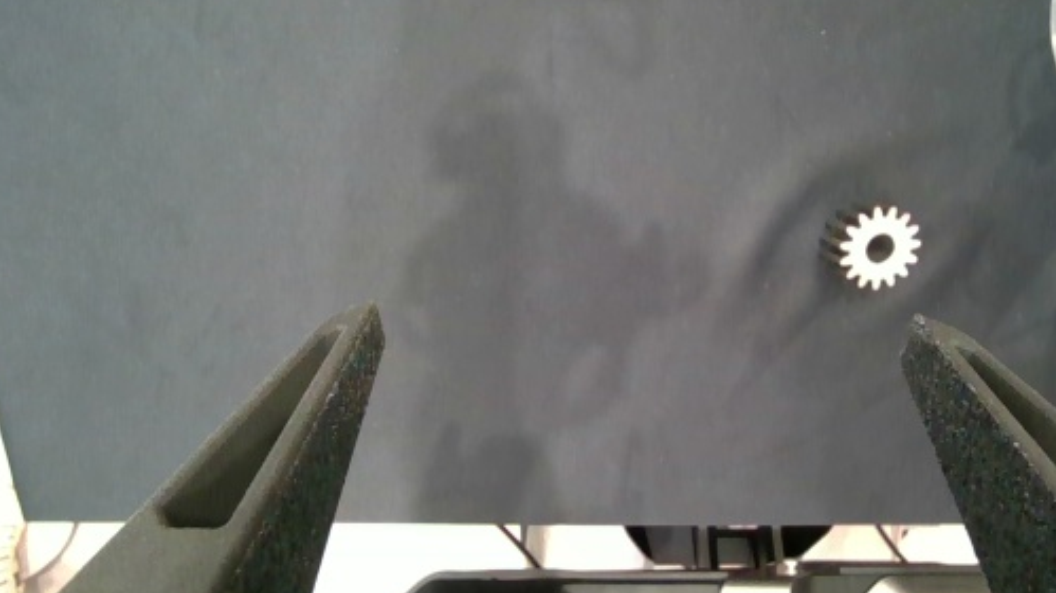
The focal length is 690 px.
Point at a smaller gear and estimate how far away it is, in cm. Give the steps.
Location: (870, 244)
Endpoints: (844, 212), (905, 274)
Span in the image = √((905 − 844)² + (274 − 212)²) = 87 px
Physical span ≈ 4.4 cm
Depth = focal length × physical span ÷ span in the image = 690 × 4.4 ÷ 87 = 34.9 cm
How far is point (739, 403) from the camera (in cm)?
39.1
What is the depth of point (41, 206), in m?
0.32
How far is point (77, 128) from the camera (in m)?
0.31
